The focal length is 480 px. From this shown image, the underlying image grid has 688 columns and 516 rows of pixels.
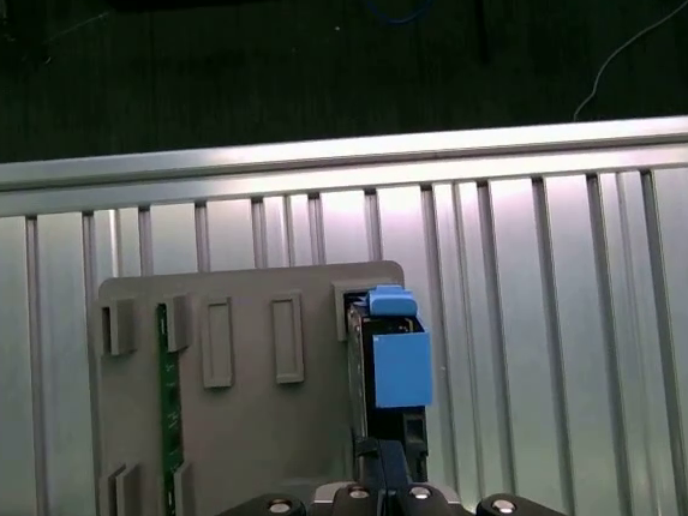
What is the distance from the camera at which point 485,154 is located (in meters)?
0.339

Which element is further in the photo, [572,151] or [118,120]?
[118,120]

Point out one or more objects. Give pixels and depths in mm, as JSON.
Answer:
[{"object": "green circuit board", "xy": [169, 406], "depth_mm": 301}]

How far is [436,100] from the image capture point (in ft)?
3.726

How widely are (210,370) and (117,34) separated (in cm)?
112.5

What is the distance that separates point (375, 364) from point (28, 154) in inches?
49.74

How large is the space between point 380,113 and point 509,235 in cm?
86.3

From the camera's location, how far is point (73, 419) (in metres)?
0.322

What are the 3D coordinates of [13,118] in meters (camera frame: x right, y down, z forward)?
(-0.793, -0.336, 1.132)

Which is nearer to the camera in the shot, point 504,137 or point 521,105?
point 504,137

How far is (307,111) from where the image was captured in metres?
1.127

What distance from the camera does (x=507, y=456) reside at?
0.327 meters

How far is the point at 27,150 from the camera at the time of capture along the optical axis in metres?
1.130

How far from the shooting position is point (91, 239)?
33.2 cm

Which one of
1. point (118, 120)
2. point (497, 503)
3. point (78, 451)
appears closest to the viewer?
point (497, 503)

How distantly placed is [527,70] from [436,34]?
24.1cm

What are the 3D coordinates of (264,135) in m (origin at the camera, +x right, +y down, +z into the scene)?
(-0.187, -0.291, 1.120)

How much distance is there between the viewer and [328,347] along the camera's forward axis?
31.9cm
